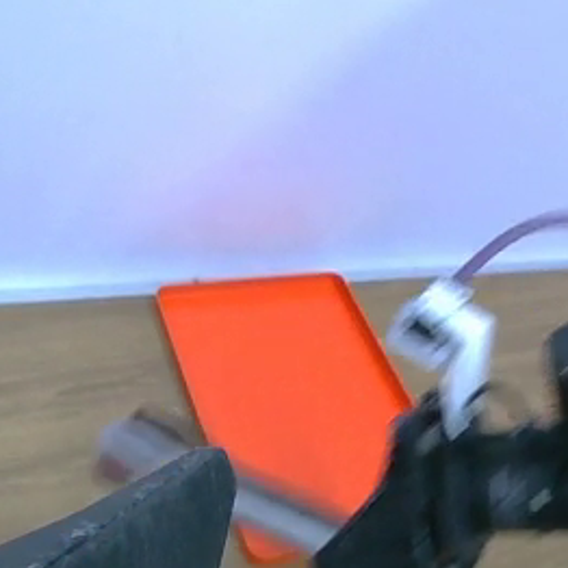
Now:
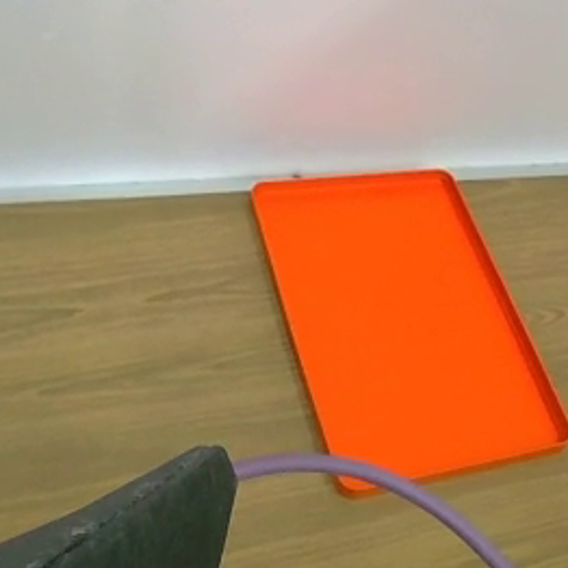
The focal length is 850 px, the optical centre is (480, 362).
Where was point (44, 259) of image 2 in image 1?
out of view
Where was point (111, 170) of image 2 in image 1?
[20, 277]
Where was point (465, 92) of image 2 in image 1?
[352, 202]
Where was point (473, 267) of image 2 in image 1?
[366, 357]
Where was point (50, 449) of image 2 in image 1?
out of view
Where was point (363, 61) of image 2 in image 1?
[260, 176]
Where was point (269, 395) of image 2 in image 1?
hidden
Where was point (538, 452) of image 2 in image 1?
hidden
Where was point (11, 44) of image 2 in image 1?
out of view
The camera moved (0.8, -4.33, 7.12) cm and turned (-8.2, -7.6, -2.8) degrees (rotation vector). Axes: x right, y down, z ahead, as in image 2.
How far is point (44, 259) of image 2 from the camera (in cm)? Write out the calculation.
In image 1: out of view, so can't triangulate
Depth ≈ 67.7 cm
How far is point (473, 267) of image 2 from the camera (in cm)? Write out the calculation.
In image 1: (366, 357)
Lens distortion: small
Corrected for the turn = (366, 357) rotated by (8.2, 7.6, 2.8) degrees = (482, 232)
Parallax in y = 232 − 267 = -35 px
Pixels from centre = 232 − 362 = -130 px
Depth = (focal length × move down − pixels from centre × move ahead) / parallax = (850 × (-4.33) − (-130) × 7.12) / (-35) = (-3680.5 − (-925.6)) / (-35) = -2754.9 / (-35) = 78.7 cm
